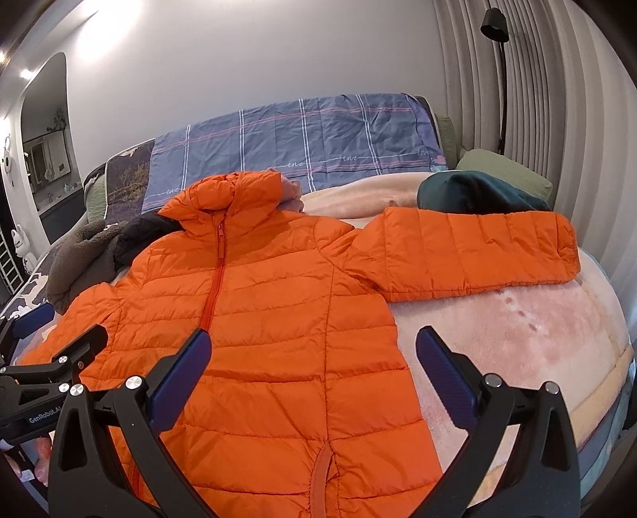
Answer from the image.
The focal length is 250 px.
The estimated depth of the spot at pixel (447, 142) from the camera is 1112mm.
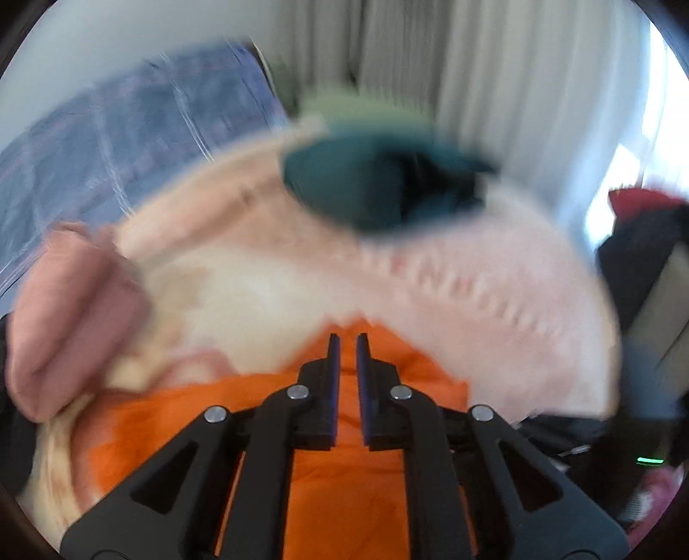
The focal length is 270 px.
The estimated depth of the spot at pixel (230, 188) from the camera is 465mm.
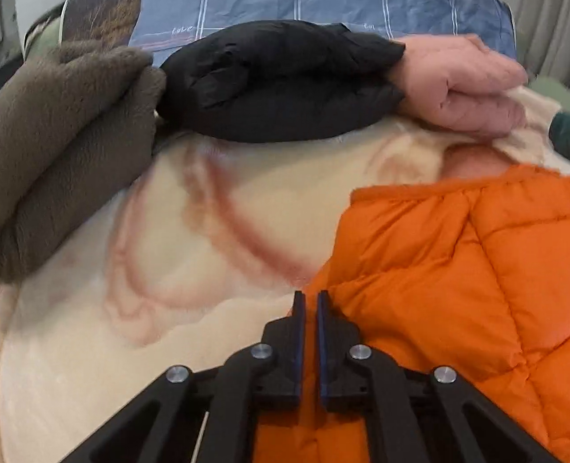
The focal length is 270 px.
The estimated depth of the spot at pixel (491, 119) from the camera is 244mm.
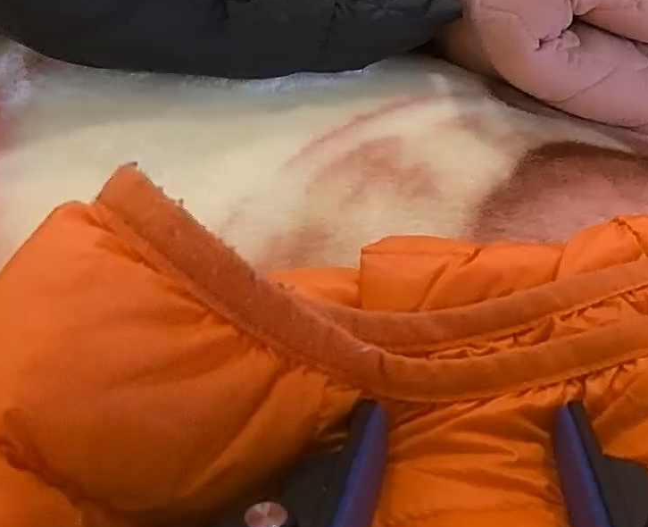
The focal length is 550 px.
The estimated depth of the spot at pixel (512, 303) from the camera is 114mm.
